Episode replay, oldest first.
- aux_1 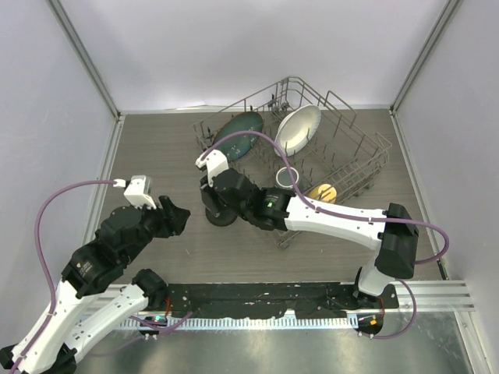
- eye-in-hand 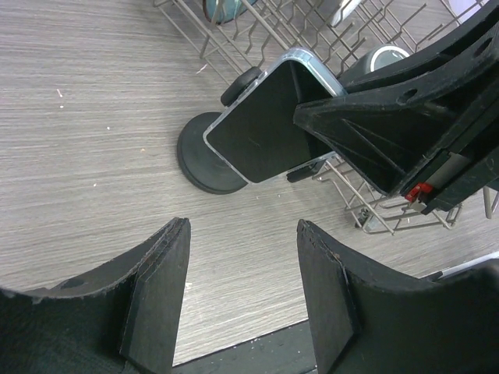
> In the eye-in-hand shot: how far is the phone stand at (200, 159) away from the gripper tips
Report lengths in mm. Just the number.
251
